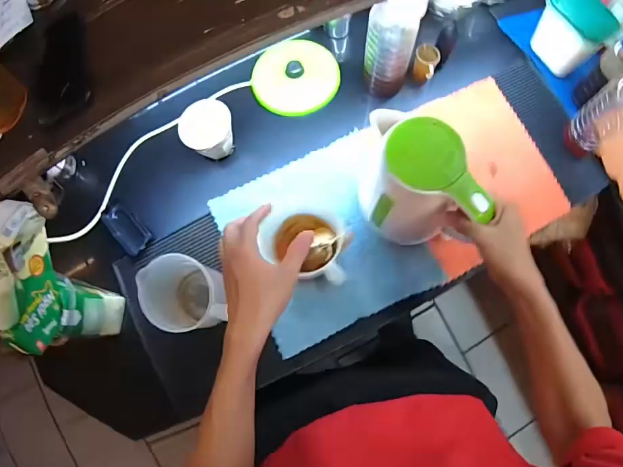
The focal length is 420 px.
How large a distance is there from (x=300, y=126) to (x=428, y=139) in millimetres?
319

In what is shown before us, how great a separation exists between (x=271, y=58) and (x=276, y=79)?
0.152 ft

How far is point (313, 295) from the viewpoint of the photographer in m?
0.658

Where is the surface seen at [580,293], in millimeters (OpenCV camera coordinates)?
(945, 223, 1235)

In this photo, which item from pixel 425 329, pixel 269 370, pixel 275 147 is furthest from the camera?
pixel 425 329

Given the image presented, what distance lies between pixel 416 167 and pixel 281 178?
0.952 ft

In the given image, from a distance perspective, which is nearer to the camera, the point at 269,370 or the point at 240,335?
the point at 240,335

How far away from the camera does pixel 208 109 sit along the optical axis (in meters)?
0.634

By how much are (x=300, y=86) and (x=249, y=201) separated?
0.228 meters

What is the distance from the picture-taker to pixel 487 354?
1.425 meters

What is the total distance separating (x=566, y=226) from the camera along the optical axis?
0.847 meters

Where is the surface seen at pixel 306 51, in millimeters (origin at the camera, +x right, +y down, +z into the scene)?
(-13, -336, 717)

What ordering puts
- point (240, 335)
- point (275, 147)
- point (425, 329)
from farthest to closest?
point (425, 329), point (275, 147), point (240, 335)

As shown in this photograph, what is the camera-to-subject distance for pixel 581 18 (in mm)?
567

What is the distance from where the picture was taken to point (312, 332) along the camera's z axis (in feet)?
2.088

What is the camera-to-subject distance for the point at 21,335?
40.2 cm

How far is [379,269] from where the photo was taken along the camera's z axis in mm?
654

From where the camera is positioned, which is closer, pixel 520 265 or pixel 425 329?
pixel 520 265

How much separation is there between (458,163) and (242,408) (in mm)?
354

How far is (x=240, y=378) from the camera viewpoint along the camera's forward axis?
38.8cm

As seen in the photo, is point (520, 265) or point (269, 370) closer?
point (520, 265)

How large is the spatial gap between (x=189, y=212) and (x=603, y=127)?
0.781 meters

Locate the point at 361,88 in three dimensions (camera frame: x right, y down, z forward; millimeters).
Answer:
(92, -270, 736)
